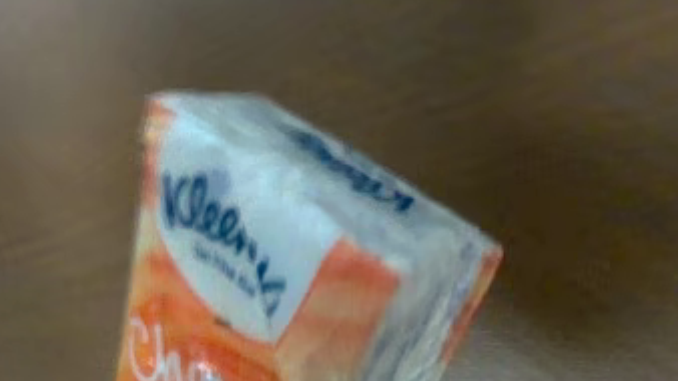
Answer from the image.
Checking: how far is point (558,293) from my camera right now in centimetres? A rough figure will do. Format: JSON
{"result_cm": 12}
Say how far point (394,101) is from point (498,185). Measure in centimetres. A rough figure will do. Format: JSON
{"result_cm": 3}
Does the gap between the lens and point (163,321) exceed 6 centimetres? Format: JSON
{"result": true}
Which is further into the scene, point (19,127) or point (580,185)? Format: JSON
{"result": "point (19,127)"}
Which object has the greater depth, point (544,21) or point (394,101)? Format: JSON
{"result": "point (394,101)"}
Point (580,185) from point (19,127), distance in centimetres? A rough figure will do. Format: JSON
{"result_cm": 25}
